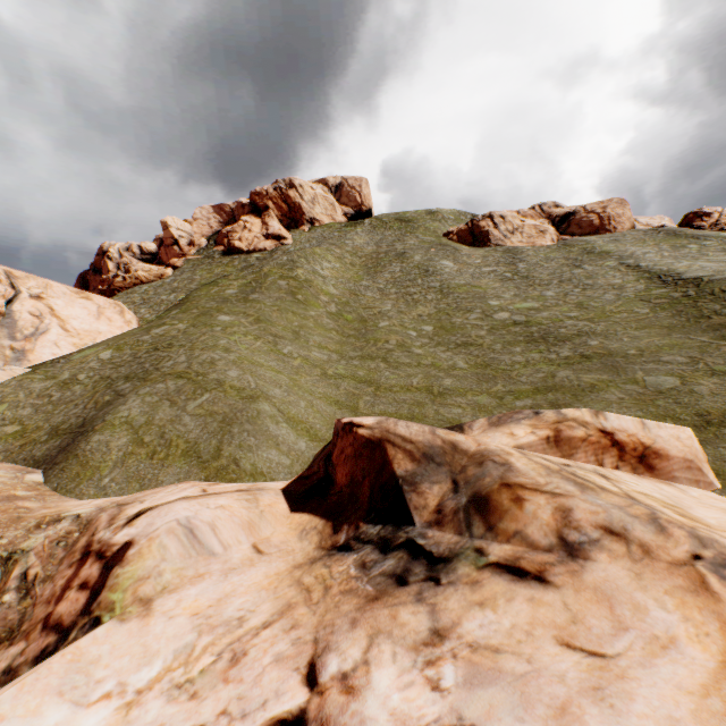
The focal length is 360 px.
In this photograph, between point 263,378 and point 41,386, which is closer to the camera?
point 263,378

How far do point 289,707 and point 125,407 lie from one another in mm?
13192

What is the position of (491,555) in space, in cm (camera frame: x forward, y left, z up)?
(628, -223, -333)

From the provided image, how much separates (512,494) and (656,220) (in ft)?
315

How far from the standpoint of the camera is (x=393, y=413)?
1661cm

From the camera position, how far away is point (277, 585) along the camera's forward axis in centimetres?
709

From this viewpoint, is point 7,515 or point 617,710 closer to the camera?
point 617,710

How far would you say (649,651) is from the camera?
4.19 meters

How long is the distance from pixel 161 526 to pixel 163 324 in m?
19.5

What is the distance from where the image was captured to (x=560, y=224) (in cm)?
5378

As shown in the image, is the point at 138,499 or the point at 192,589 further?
the point at 138,499

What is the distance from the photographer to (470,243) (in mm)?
55281

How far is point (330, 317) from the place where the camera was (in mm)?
29219

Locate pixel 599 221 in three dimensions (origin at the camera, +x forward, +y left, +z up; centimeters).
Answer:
(4884, -3182, 1900)

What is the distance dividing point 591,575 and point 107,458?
13.6 metres

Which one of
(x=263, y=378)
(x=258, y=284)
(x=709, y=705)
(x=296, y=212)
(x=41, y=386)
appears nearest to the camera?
(x=709, y=705)

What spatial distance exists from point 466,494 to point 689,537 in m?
3.47

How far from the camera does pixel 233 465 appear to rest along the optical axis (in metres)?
11.9

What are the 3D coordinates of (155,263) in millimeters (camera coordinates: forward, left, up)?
(71188, 40599, 19465)

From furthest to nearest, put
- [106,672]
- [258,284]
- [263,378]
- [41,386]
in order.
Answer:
[258,284] > [41,386] > [263,378] > [106,672]

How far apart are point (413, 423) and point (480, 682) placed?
20.8 ft

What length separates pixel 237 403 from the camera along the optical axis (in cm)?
1458

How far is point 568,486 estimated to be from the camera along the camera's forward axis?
7.05 metres
